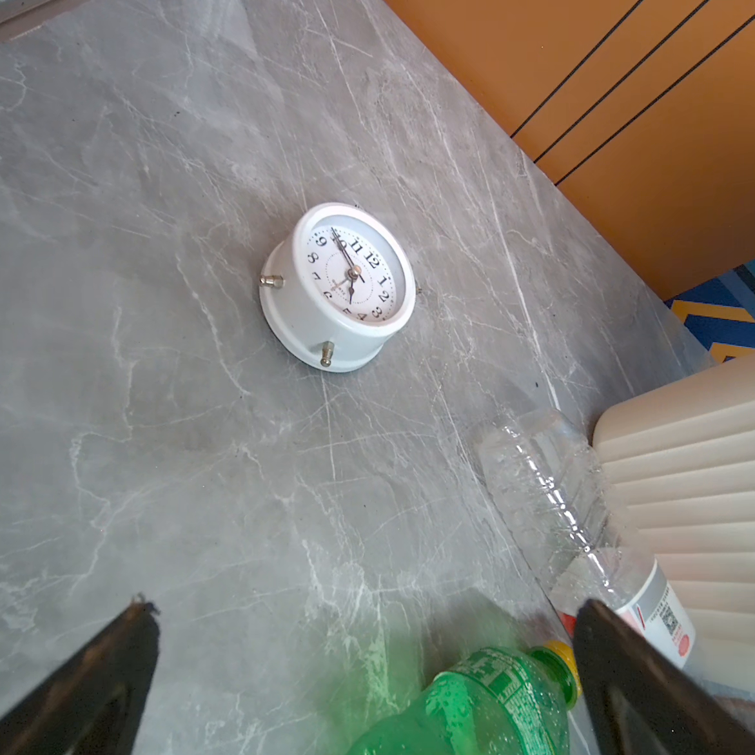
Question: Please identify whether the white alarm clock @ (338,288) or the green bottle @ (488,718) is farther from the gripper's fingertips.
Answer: the white alarm clock

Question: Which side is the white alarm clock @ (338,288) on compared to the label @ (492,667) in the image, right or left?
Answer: left

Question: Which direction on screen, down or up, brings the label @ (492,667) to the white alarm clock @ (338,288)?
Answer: up

